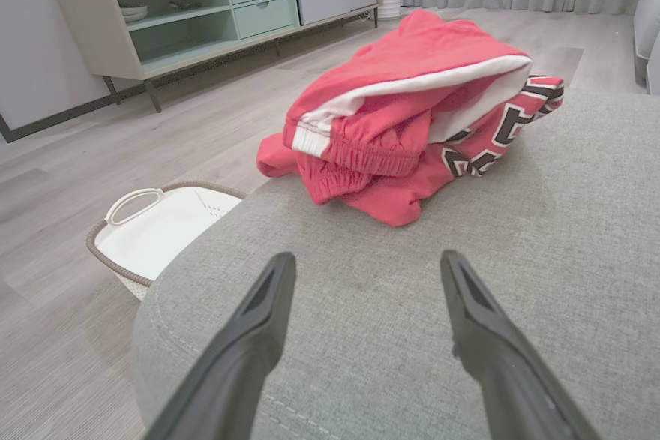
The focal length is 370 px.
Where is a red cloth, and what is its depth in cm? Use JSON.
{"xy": [404, 122], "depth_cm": 21.0}
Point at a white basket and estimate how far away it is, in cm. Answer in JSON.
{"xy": [137, 242], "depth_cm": 65.1}
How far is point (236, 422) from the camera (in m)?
0.07
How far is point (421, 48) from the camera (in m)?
0.24
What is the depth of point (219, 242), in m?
0.26
